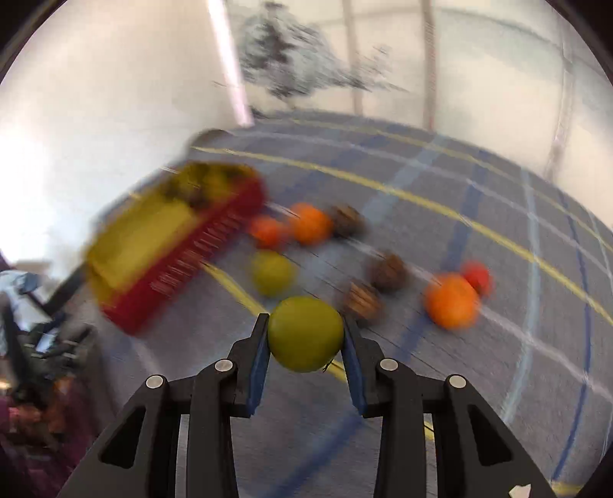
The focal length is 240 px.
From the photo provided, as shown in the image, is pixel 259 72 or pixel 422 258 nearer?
pixel 422 258

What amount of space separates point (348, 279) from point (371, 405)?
0.143 metres

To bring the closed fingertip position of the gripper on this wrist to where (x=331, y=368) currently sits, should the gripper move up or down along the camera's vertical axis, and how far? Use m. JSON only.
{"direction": "down", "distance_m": 0.037}

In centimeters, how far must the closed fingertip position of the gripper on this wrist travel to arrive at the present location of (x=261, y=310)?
6.9

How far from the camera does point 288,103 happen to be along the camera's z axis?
4.182 ft

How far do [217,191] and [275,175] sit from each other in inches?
3.69

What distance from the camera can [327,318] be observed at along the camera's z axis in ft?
0.323

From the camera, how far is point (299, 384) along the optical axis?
0.472 ft

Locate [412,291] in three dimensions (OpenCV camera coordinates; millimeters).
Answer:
(89, 25, 180)

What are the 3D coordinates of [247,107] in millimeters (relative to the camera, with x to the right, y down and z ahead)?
(-451, -1204, 1534)

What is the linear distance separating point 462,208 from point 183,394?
12.52 inches

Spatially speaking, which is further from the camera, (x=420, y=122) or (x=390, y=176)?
(x=420, y=122)

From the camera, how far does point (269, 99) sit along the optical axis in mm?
1341

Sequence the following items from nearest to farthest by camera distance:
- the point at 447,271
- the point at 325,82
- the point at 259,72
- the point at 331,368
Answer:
1. the point at 331,368
2. the point at 447,271
3. the point at 325,82
4. the point at 259,72

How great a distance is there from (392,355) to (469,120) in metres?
0.841

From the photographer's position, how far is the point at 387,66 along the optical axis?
0.680m

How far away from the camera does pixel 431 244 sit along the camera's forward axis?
0.211m

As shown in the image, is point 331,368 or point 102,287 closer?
point 331,368

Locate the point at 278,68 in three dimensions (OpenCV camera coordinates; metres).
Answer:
(-0.166, -1.196, 1.102)

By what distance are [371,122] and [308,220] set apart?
44.8cm

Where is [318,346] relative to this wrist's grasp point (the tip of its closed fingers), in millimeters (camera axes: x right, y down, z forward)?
(5, -2, -37)

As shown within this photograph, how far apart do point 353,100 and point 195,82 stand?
3.804ft

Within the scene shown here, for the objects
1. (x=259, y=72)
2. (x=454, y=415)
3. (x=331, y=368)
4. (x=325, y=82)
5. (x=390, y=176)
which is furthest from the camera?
(x=259, y=72)

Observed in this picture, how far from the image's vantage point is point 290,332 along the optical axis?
9.4 cm

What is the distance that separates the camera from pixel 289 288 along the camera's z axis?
7.86 inches

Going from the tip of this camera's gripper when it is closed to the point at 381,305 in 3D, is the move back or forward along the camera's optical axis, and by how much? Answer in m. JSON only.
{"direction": "forward", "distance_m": 0.034}

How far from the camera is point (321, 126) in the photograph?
0.506 m
